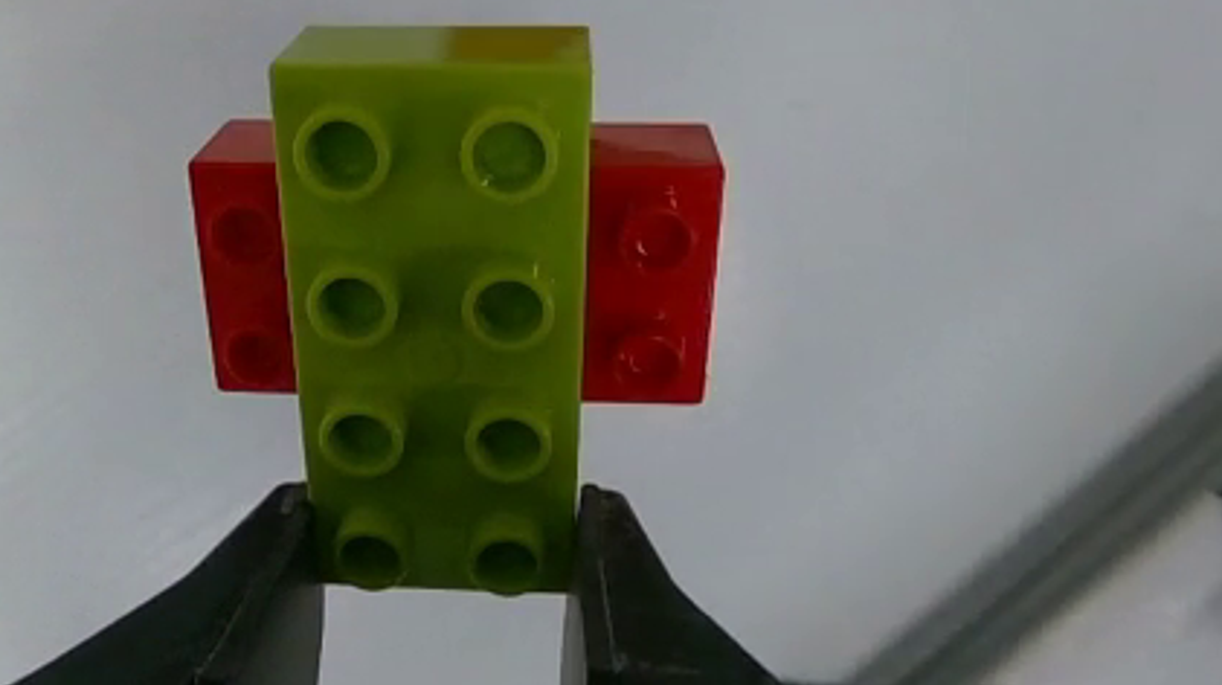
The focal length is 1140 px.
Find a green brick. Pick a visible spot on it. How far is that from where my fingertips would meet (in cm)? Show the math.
Where the fingertips would meet: at (415, 521), depth ≈ 14.9 cm
Green brick: at (433, 149), depth ≈ 11.5 cm
Forward = object depth - fingertip depth = 11.5 - 14.9 = -3.4 cm
Right of the fingertips ≈ 0.3 cm
Down from the fingertips ≈ -4.1 cm
Straight-line distance = √(forward² + right² + down²) = √((-3.4)² + 0.3² + (-4.1)²) = 5.3 cm
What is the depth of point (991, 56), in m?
0.37
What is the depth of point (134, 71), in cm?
27.5
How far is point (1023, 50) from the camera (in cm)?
37.1
